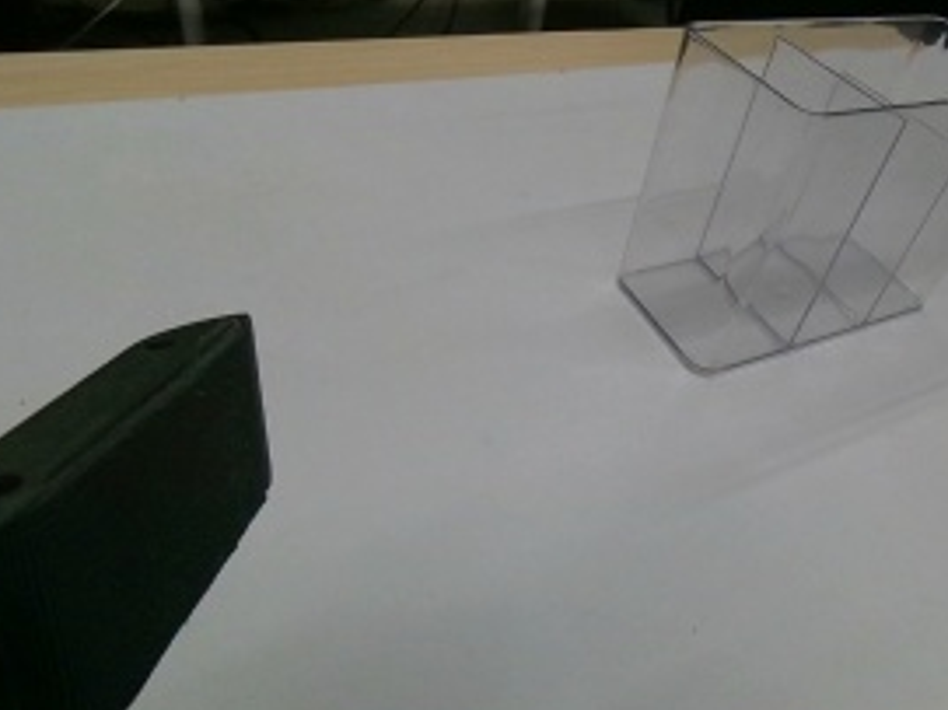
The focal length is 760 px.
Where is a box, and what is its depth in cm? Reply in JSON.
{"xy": [816, 194], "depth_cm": 22.4}
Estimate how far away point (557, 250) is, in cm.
30.8
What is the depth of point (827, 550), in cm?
22.3
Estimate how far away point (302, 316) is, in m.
0.26
